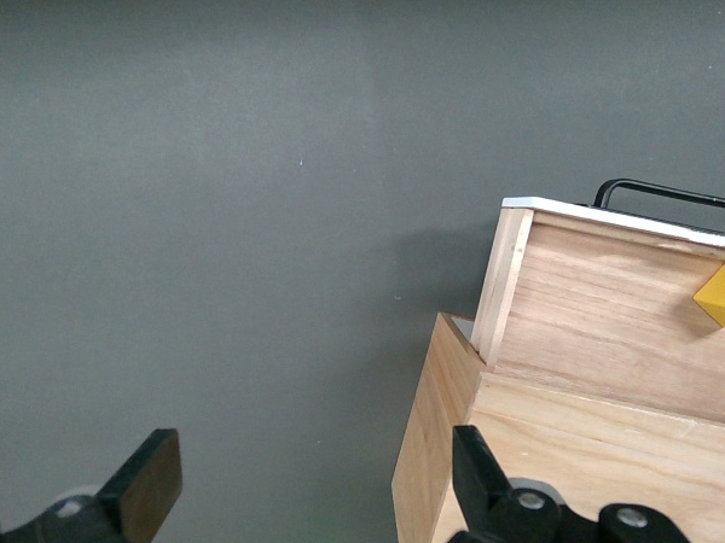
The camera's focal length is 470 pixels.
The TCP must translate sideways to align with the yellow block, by 35.2 centimeters to the right.
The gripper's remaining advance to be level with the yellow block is 27.4 centimeters.
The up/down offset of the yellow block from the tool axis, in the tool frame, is 2.3 centimeters up.
